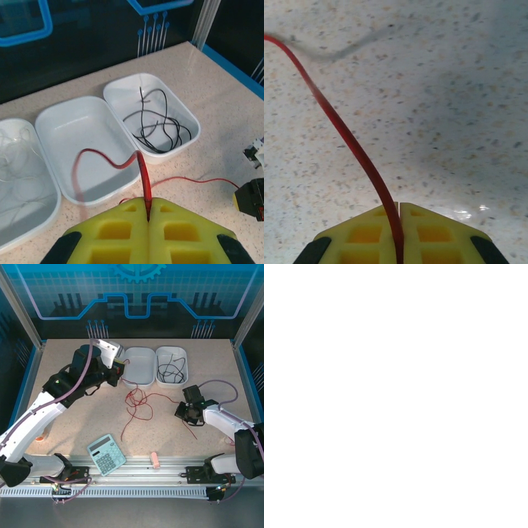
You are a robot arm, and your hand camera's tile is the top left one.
Operator: Depth estimate for the white trays at (88, 181), please. Give it in m. No need to be exact.
Robot: 0.46 m, roughly.
Operator: Can you tell how far the point at (144, 103) is from the camera? Give it in m. No need to be exact.
Robot: Depth: 0.60 m.
Operator: More than 0.8 m between the camera and the point at (132, 100)? Reply YES or NO.
Robot: NO
Operator: What's the camera depth reading for the point at (62, 162)? Give it in m. No need to be exact.
Robot: About 0.48 m.
Operator: Hey, which is nearer the camera, the point at (110, 75) or the point at (225, 52)?
Robot: Should be the point at (110, 75).
Operator: Camera-to-point at (229, 88) range? Give it in m. No need to be exact.
Robot: 0.67 m.
Operator: Along the viewing direction, how far away is the point at (153, 46)? Give it in m. No need to be exact.
Robot: 0.74 m.
